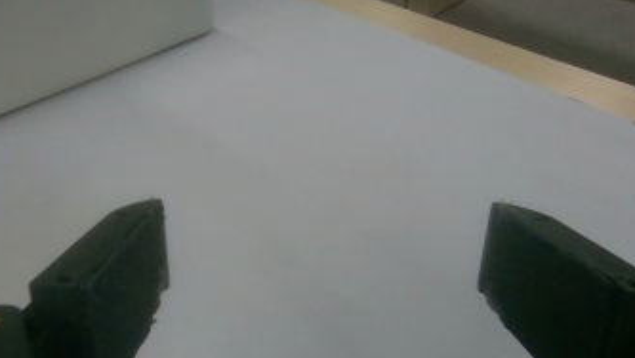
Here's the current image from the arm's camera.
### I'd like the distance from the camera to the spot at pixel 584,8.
204.3 cm

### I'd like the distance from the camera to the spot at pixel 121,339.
7.1 cm

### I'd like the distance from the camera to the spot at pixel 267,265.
22.9 cm

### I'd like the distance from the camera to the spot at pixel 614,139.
30.6 cm

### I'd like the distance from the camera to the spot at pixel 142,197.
26.3 cm

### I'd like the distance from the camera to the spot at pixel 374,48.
40.2 cm

